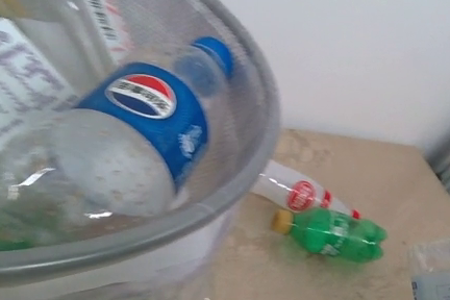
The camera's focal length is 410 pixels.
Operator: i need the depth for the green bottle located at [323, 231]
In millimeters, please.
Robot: 519 mm
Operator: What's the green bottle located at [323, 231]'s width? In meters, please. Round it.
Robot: 0.06 m
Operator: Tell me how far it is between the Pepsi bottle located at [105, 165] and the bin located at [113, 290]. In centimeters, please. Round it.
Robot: 4 cm
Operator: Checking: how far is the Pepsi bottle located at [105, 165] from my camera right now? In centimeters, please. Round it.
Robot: 14 cm
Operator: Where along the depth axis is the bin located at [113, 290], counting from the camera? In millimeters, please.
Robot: 139 mm
